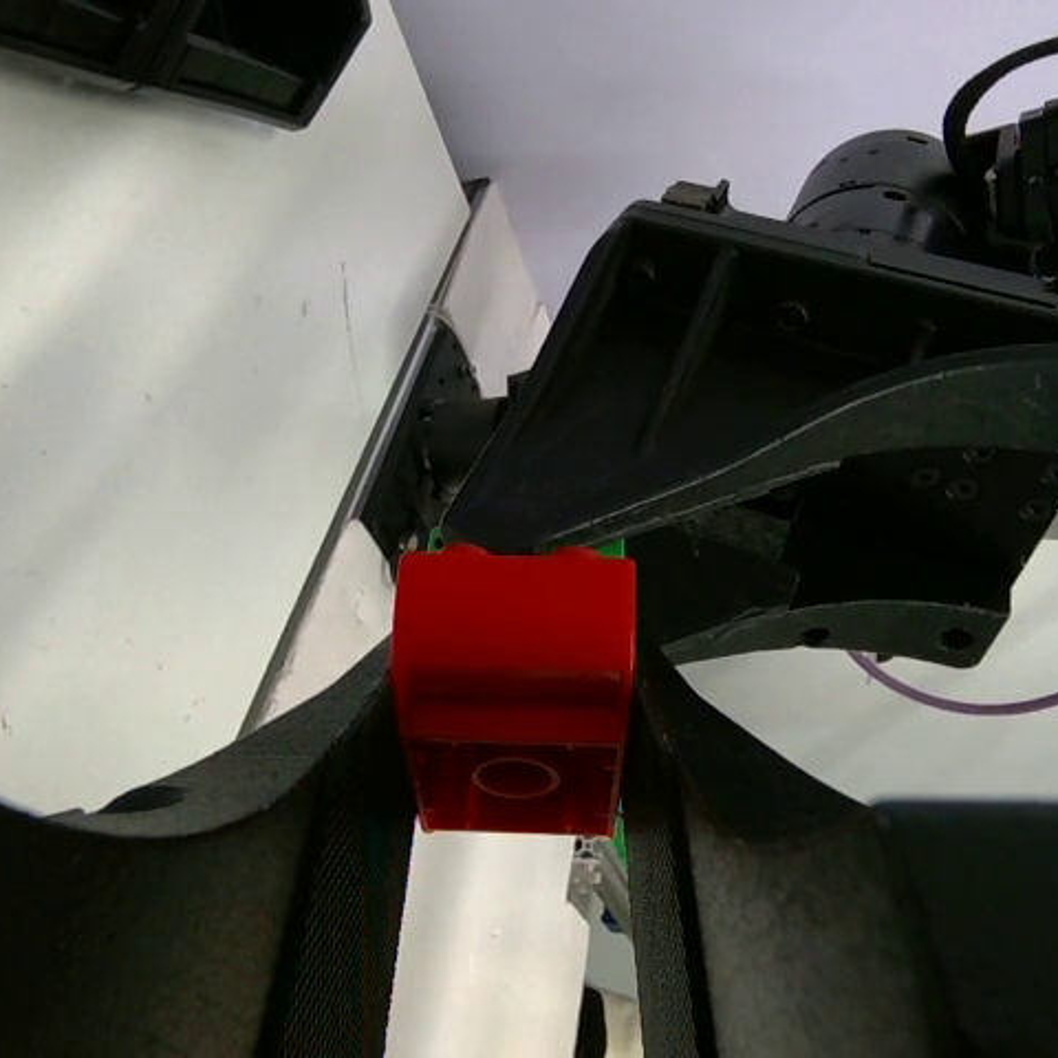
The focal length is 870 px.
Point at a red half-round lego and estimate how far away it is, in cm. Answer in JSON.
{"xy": [516, 673], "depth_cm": 10.7}
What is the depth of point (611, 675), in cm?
10.7
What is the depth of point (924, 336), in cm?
15.4
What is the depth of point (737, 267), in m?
0.160
